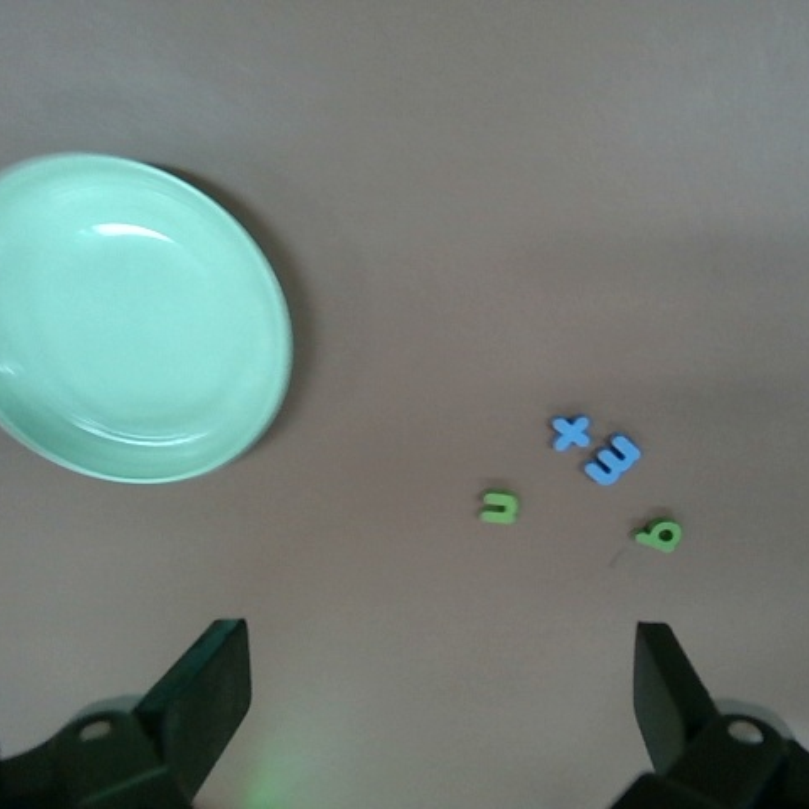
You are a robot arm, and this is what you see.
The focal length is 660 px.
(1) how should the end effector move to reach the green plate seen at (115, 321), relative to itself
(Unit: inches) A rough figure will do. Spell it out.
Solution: Left: nine inches, up: four inches, forward: ten inches
